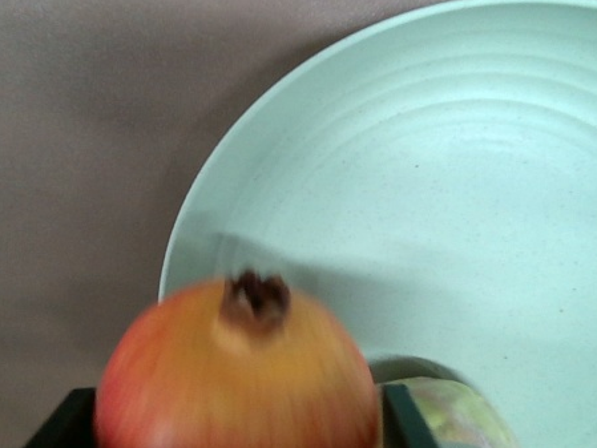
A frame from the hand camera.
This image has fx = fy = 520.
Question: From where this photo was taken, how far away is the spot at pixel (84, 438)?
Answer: 137 mm or so.

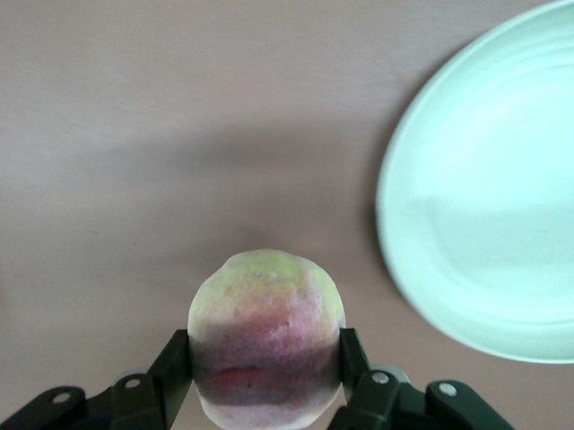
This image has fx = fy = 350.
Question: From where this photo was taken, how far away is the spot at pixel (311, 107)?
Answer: 236 mm or so.

